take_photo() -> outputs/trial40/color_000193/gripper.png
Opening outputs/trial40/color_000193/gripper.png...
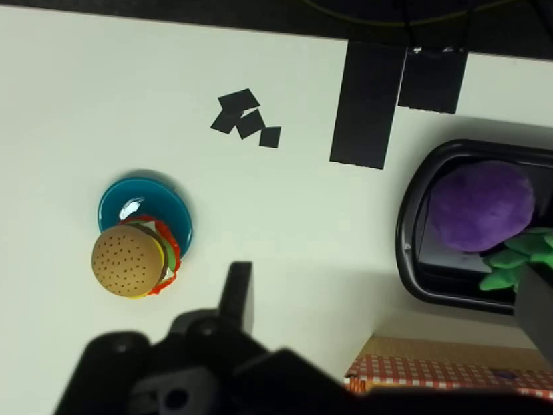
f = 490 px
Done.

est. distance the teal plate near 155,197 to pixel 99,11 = 962 millimeters.
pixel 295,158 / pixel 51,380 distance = 404 millimeters.
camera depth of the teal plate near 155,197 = 491 millimeters.
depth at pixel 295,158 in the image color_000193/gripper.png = 465 millimeters.
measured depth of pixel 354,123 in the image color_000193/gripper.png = 447 millimeters.
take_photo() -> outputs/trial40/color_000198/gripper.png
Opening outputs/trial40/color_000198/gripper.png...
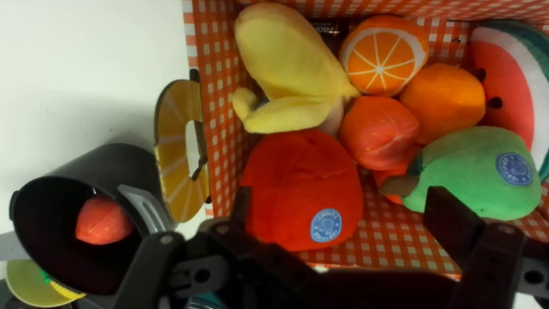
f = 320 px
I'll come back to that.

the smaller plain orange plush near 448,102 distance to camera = 206 millimeters.
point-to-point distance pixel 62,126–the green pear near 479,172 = 339 millimeters.
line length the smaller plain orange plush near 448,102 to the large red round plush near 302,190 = 114 millimeters.
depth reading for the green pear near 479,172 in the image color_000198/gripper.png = 171 millimeters.
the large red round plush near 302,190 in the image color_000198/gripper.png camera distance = 180 millimeters.
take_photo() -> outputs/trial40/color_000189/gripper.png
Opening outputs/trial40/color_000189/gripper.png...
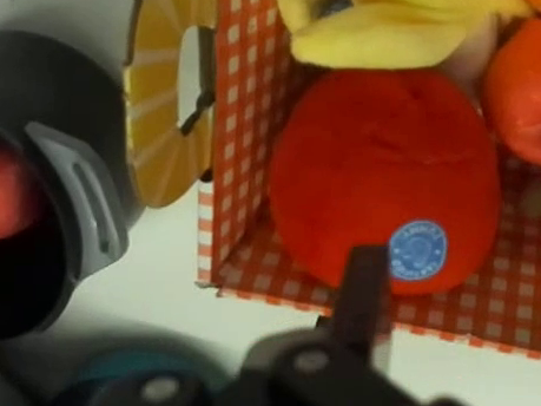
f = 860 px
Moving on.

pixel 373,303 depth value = 135 millimeters.
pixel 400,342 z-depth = 450 millimeters.
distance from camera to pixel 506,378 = 446 millimeters.
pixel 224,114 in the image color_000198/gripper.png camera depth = 201 millimeters.
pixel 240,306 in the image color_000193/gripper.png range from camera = 127 millimeters.
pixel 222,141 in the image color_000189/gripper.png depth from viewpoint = 292 millimeters.
